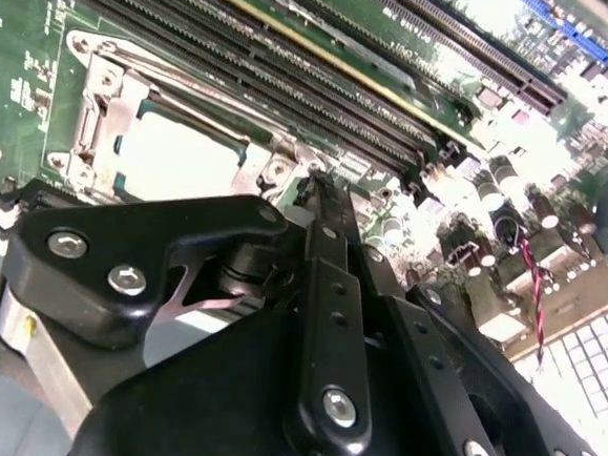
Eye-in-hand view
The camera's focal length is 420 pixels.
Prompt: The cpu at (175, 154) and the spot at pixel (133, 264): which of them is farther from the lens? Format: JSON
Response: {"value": "cpu at (175, 154)"}

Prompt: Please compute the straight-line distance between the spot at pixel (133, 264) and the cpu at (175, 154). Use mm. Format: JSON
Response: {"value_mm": 90}

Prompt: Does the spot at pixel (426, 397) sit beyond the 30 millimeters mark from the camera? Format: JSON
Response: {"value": true}

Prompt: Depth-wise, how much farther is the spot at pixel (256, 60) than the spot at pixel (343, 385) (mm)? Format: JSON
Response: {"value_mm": 71}

